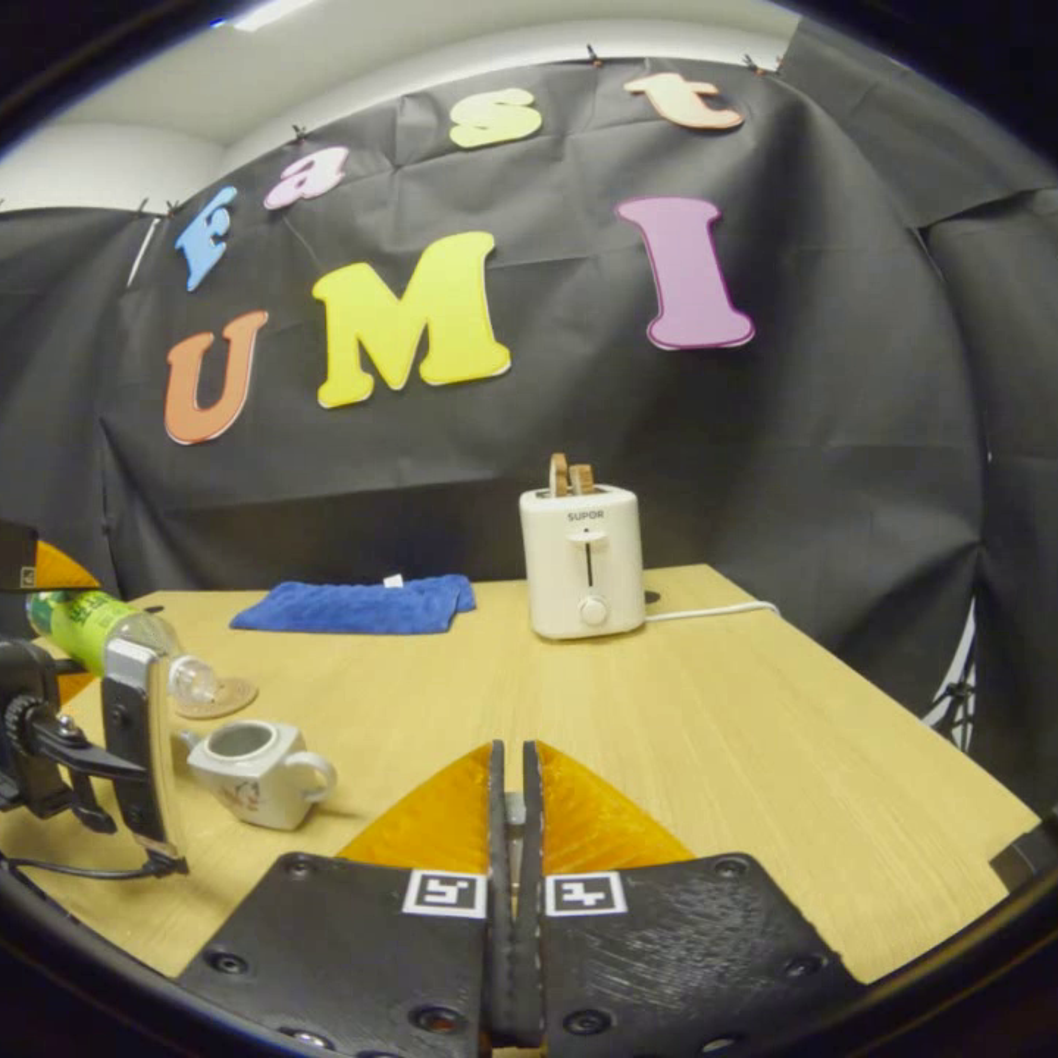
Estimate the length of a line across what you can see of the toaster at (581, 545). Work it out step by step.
True size: about 12.3 cm
Opposite edges: (524, 551), (642, 540)
Apparent size = sqrt((642 - 524)^2 + (551 - 540)^2) = 119 px
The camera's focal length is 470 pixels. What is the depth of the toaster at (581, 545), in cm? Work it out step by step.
Distance from the camera = focal length * true size / apparent size = 470 * 12.3 / 119 = 48.6 cm
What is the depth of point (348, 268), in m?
0.698
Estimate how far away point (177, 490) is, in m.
0.830
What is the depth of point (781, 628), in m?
0.431
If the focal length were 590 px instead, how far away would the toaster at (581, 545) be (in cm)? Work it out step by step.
Distance from the camera = focal length * true size / apparent size = 590 * 12.3 / 119 = 61.0 cm
